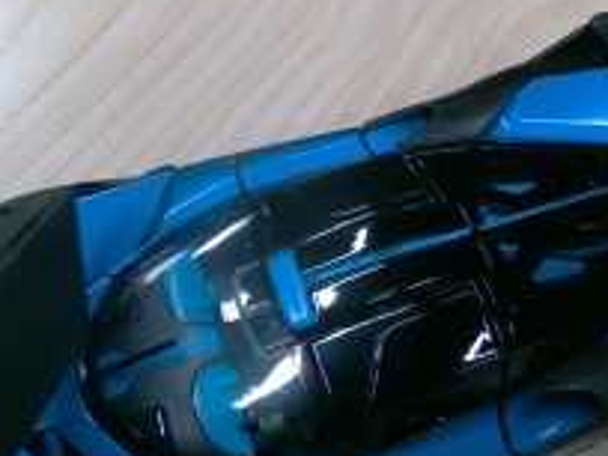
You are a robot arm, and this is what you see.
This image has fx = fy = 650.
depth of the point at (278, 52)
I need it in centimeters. ~16.0 cm
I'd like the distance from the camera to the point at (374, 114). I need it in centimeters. ~15.2 cm
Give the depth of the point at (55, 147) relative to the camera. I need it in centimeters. ~14.3 cm
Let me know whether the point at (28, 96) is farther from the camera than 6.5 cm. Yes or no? Yes
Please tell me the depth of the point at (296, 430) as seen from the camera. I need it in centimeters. ~8.2 cm
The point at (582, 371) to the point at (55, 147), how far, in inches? ~4.5 in
